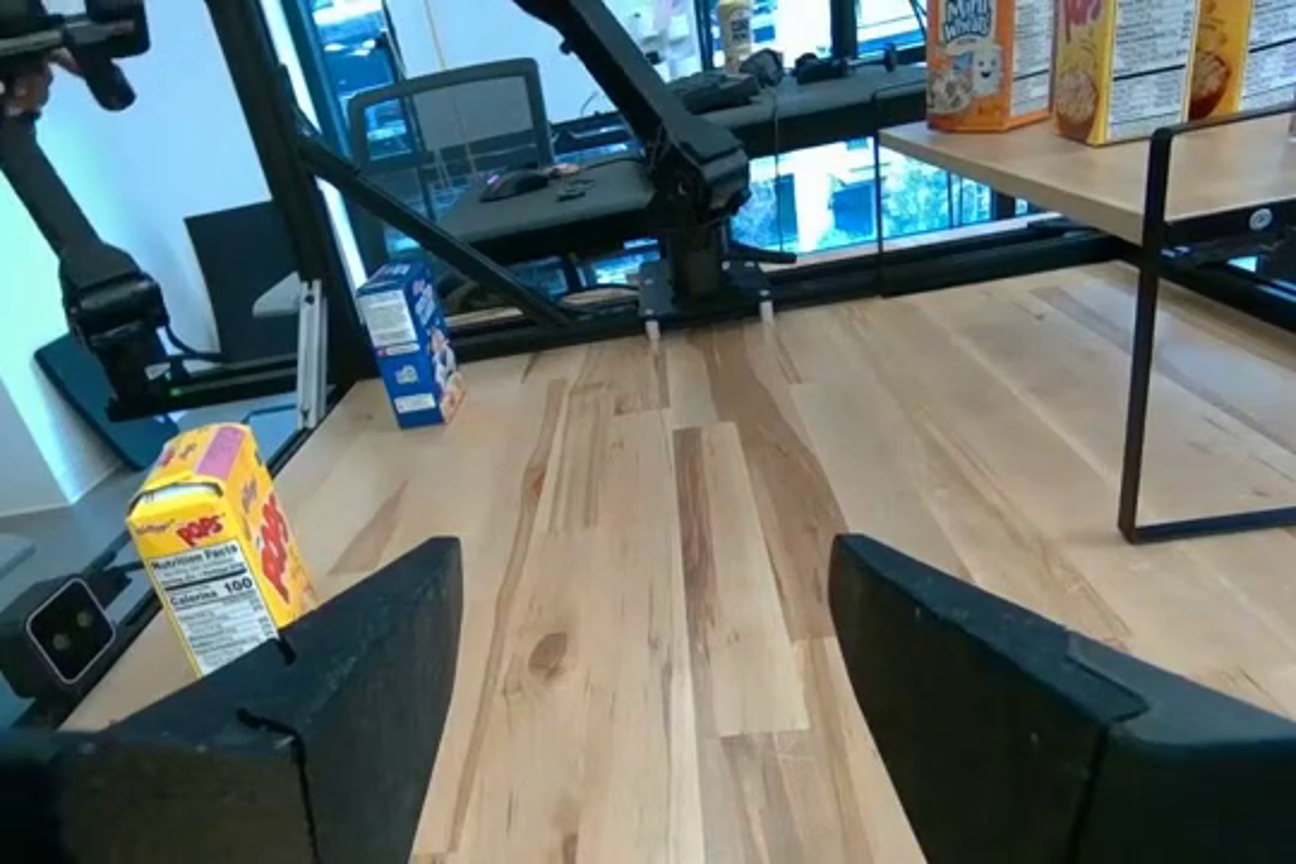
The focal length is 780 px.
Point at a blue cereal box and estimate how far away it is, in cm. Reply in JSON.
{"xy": [399, 298], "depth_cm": 59.8}
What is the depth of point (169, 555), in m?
0.311
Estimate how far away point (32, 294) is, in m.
2.716
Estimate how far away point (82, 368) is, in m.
2.837
